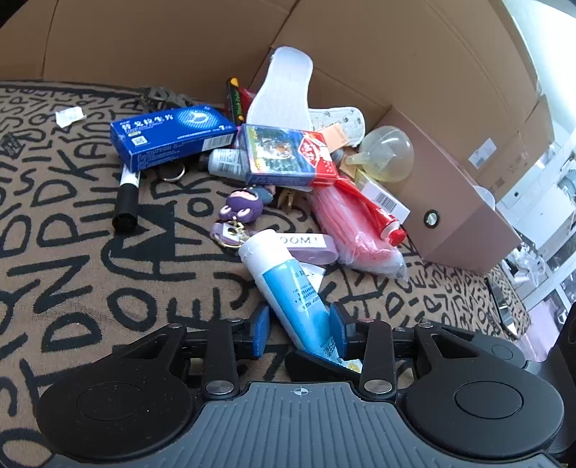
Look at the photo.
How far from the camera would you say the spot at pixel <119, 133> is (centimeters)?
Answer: 16.6
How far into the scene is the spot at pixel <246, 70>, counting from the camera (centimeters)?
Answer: 32.4
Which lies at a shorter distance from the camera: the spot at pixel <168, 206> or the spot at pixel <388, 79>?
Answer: spot at pixel <168, 206>
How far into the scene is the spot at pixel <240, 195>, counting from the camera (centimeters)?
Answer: 20.1
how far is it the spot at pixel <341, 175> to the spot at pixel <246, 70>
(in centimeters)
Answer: 20.9
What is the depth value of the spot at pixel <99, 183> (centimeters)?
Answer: 16.7
